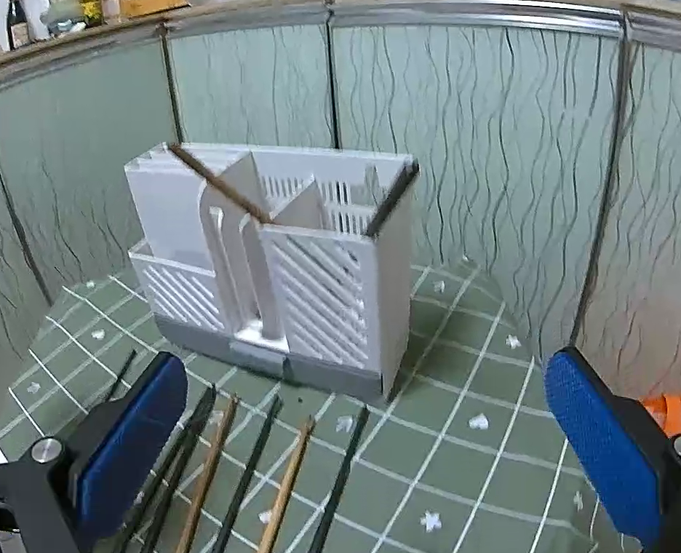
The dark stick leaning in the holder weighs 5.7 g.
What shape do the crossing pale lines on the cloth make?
The crossing lines form a grid of squares or diamonds.
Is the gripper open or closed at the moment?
The gripper is open, with its two blue-padded fingers wide apart.
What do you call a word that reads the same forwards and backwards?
A palindrome
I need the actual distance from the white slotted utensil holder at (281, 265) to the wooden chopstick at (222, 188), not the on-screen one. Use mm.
69
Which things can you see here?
There is a white slotted holder, several dark and brown sticks, a green checked cloth, a curved panelled wall and blue-padded gripper fingers.
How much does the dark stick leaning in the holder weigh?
5.7 g
